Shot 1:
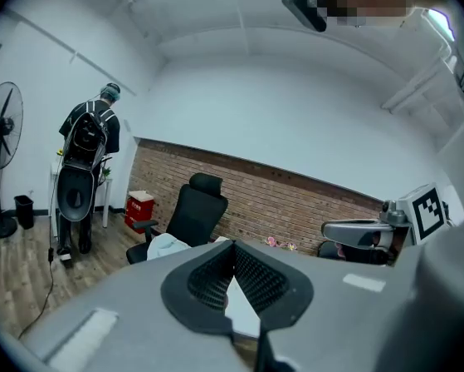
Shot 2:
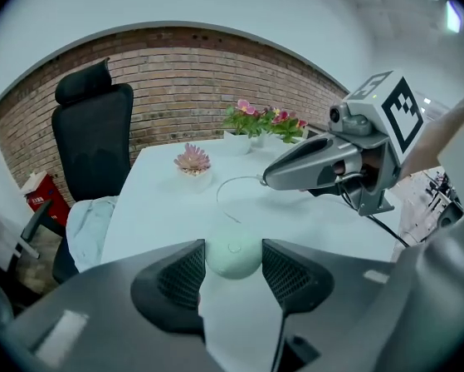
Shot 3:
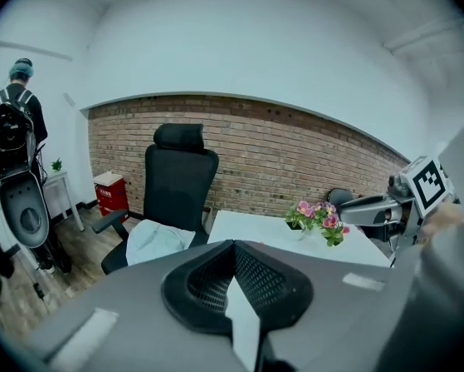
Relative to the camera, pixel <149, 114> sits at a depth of 97 cm.
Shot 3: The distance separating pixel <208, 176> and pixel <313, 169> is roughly 100 cm.
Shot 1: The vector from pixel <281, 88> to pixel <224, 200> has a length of 147 cm.
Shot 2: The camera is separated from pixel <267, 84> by 93 cm.
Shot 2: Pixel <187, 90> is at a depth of 75 cm.
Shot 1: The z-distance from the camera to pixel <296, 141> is 120 cm.
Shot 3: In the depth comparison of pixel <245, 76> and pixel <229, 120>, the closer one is pixel <245, 76>.
